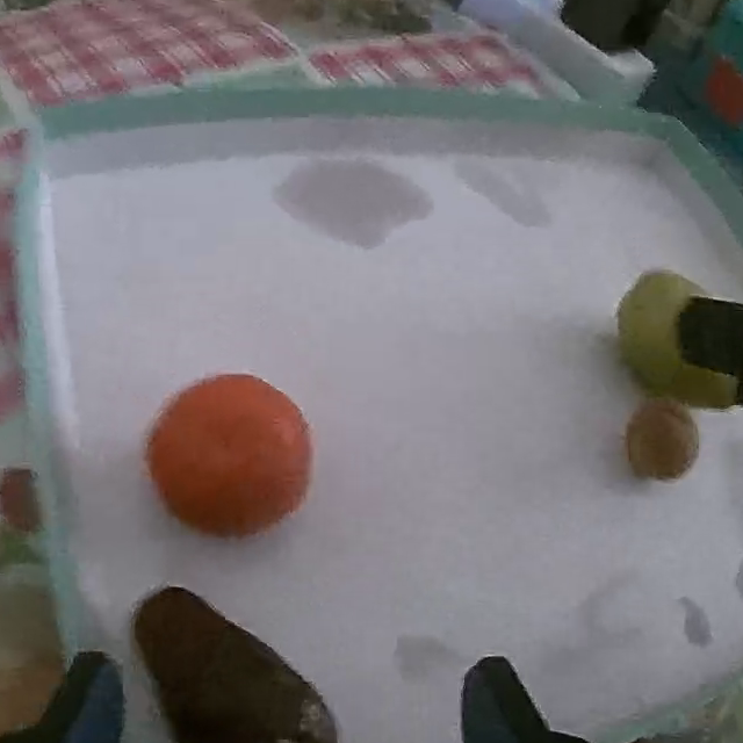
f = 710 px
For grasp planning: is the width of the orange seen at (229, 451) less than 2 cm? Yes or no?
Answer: no
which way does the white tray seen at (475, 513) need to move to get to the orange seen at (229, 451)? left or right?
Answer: left
